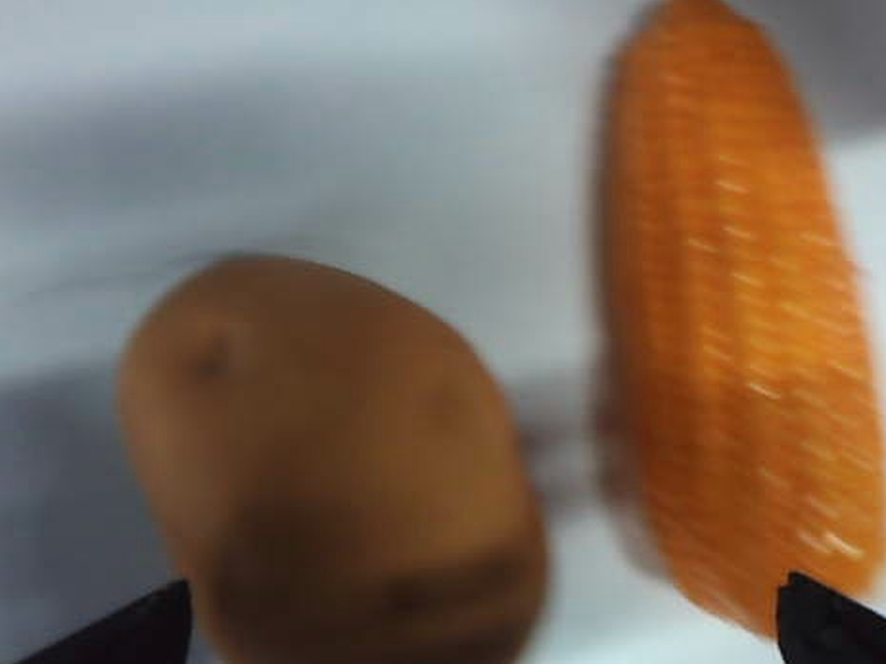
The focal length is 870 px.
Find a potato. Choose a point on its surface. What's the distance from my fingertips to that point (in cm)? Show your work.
Where the fingertips would meet: at (488, 607), depth ≈ 13.3 cm
Potato: at (342, 498), depth ≈ 14.7 cm
Forward = object depth - fingertip depth = 14.7 - 13.3 = 1.4 cm
Right of the fingertips ≈ -2.5 cm
Down from the fingertips ≈ -1.6 cm
Straight-line distance = √(forward² + right² + down²) = √(1.4² + (-2.5)² + (-1.6)²) = 3.3 cm
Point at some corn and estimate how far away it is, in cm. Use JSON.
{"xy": [745, 354], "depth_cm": 17.9}
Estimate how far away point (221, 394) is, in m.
0.146
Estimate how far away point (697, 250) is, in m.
0.182
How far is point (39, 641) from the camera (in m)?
0.189
